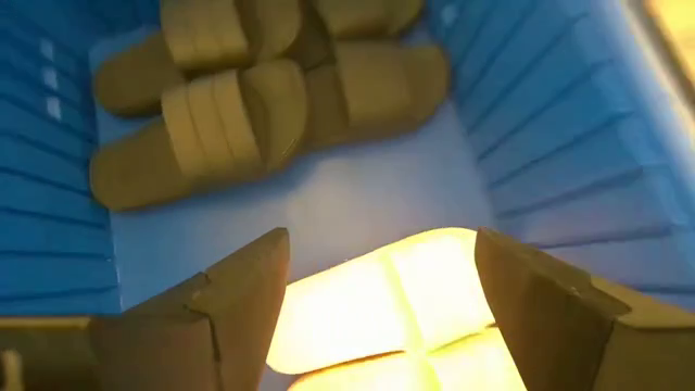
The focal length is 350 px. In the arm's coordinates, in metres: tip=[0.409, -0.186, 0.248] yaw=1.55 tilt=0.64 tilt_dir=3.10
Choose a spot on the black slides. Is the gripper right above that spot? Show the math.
Black slides: pixel (261, 98)
Spot straight below the gripper: (355, 281)
Offset right in the picture ≈ -0.086 m
Offset up in the picture ≈ 0.160 m
Picture right, in the arm's axes = (cos(yaw), sin(yaw)) = (cos(1.55), sin(1.55)) = (0.021, 1.000)
Picture up, in the arm's axes = (-sin(yaw), cos(yaw)) = (-1.000, 0.021)
Move = offset right · picture right + offset up · picture up = -0.086 · (0.021, 1.000) + 0.160 · (-1.000, 0.021) = (-0.162, -0.083) m
Target = tip + move = (0.409, -0.186) + (-0.162, -0.083) = (0.247, -0.269) m
Length of the move = √((-0.162)² + (-0.083)²) = 0.182 m
Lined up (within 0.02 m)? 0.182 ≥ 0.02, so no
